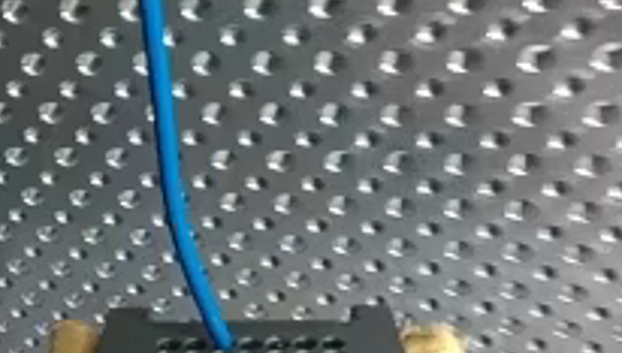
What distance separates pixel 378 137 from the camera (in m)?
0.301

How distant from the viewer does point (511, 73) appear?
0.277 metres

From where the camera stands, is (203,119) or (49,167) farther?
(49,167)

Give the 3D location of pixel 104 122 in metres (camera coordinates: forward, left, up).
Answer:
(0.312, 0.072, 0.019)

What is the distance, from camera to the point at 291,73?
0.287 metres

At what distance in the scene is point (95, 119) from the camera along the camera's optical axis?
1.020 feet

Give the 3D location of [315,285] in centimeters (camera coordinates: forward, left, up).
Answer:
(35.0, -0.2, -4.2)

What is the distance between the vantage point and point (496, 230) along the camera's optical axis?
0.321 meters

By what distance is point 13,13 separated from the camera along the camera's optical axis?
0.951ft

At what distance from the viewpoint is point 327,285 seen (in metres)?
0.349

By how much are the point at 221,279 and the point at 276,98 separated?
0.306 feet

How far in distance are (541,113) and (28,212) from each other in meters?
0.193

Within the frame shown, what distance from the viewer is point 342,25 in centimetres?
27.4

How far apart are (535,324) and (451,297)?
3.3 cm

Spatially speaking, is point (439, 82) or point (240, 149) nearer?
point (439, 82)

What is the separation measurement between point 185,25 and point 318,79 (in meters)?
0.045

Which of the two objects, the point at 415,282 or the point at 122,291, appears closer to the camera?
the point at 415,282
